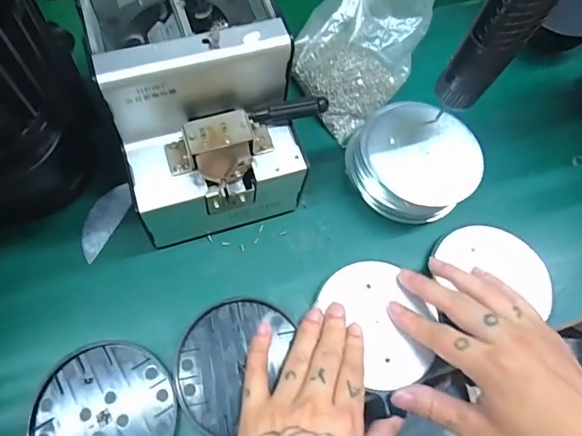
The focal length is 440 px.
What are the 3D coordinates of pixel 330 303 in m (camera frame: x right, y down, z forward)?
(0.029, 0.066, 0.347)

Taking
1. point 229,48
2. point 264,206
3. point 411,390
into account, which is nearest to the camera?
point 229,48

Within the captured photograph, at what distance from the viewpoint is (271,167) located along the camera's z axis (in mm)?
314

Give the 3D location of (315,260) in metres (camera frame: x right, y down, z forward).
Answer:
(0.019, 0.035, 0.375)

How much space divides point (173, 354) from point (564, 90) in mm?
463

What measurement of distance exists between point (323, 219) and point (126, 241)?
0.169 meters

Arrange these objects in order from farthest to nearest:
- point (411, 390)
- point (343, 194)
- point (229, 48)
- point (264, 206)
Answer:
point (343, 194) > point (264, 206) > point (411, 390) > point (229, 48)

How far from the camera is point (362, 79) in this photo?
0.424m

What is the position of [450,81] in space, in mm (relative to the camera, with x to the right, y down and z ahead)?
(114, -99, 323)

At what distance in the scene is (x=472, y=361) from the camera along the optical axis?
30.2 centimetres

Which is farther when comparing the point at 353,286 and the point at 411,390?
the point at 353,286

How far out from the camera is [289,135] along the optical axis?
324 millimetres

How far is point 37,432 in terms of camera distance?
299 mm

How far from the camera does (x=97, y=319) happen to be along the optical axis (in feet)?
1.123

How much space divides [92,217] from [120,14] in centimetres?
16.4

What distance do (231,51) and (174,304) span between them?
199mm

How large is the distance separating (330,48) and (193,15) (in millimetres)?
148

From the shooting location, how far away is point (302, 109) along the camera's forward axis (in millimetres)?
317

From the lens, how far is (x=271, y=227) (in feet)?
1.242

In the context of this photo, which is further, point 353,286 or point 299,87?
point 299,87

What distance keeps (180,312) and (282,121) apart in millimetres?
170

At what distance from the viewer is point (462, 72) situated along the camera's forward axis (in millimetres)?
313

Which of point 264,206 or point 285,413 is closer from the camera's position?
point 285,413
